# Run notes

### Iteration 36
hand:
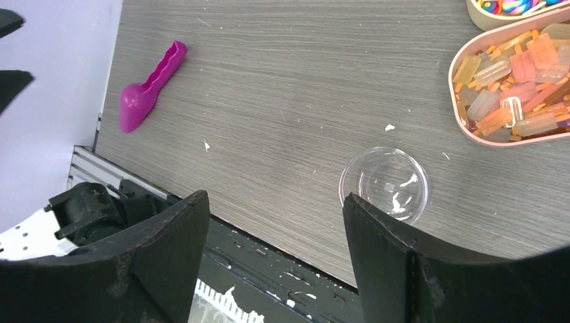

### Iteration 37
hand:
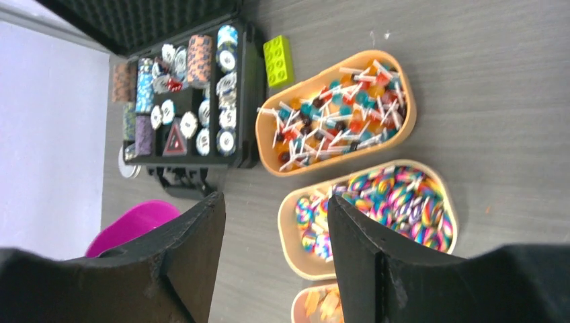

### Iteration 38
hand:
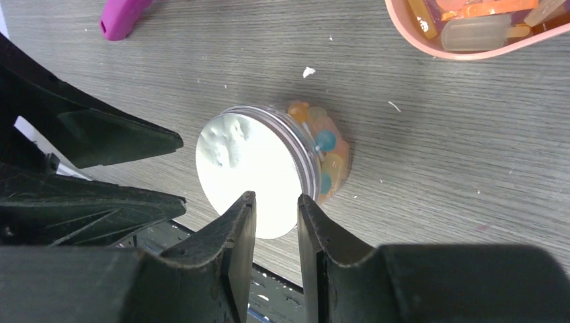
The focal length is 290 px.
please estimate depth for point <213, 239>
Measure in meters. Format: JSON {"result_m": 0.087}
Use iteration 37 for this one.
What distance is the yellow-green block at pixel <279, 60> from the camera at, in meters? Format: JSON {"result_m": 0.393}
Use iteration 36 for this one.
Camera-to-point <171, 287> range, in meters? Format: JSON {"result_m": 0.100}
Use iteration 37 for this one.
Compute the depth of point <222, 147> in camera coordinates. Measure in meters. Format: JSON {"result_m": 0.419}
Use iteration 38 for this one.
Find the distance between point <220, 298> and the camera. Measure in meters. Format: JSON {"result_m": 0.065}
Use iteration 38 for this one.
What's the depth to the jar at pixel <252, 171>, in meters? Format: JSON {"result_m": 0.170}
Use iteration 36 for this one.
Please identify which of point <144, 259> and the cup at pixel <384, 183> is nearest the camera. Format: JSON {"result": "point <144, 259>"}
